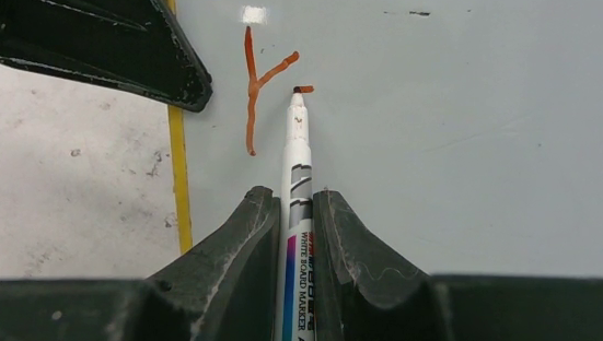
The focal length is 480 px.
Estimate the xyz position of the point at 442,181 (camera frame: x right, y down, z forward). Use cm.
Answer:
(5.9, 0.5, 19.8)

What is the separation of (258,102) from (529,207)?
0.393 feet

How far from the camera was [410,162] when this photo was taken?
0.195 meters

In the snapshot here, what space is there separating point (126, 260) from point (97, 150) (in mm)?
94

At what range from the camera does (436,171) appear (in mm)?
196

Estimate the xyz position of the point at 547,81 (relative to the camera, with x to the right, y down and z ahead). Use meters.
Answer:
(0.091, -0.033, 0.171)

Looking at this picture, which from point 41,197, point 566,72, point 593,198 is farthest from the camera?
point 41,197

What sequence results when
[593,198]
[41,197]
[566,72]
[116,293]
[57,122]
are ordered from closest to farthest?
[116,293] < [566,72] < [593,198] < [41,197] < [57,122]

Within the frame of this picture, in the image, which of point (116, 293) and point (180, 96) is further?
point (180, 96)

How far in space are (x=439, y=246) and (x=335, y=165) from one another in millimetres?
63

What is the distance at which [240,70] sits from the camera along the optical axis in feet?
0.587

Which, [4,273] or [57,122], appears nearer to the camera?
[4,273]

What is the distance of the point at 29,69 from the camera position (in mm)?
158

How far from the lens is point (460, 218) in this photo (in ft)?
0.678

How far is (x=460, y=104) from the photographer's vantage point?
0.180 meters

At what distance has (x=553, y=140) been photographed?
182 millimetres

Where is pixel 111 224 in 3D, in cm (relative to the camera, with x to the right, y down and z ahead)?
(-12.6, 3.6, 31.8)

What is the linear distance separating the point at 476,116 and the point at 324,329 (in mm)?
120

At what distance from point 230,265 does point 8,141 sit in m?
0.341

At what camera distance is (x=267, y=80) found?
18.1cm

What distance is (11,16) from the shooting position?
0.150m

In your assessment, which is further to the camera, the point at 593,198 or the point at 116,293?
the point at 593,198

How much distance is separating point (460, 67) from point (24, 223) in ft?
0.957
